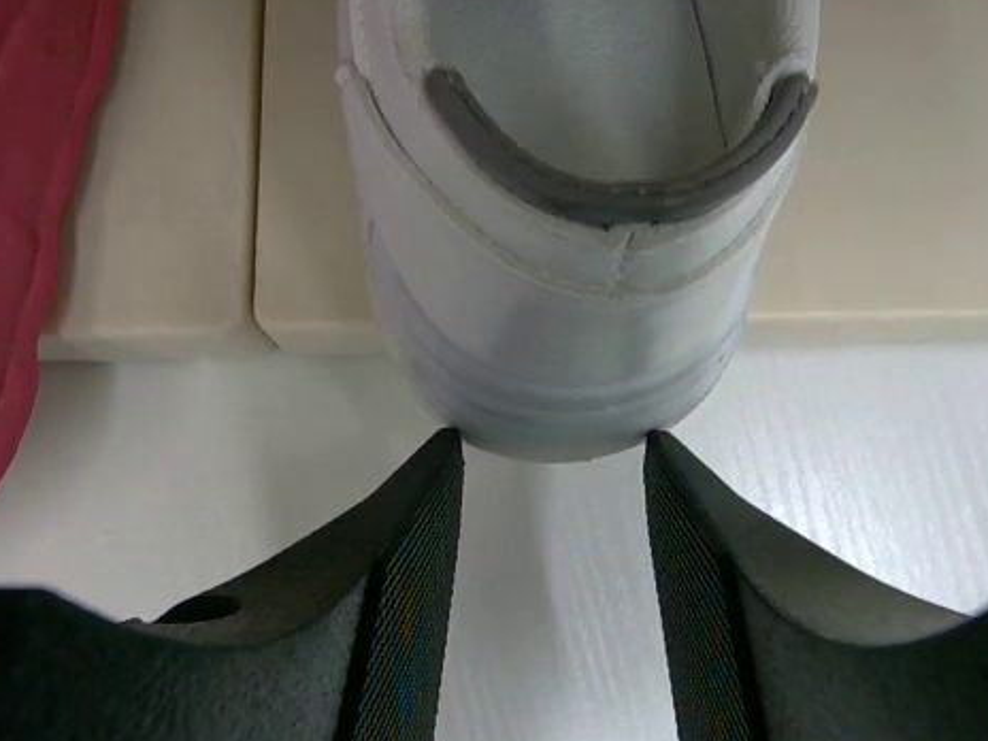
how far forward along the gripper's pointing direction is the white shoe at <580, 20> relative to the finger tips
7.1cm.
How far do I need to slide sideways to line up with the white shoe at <580, 20>?
0.6cm to the right.
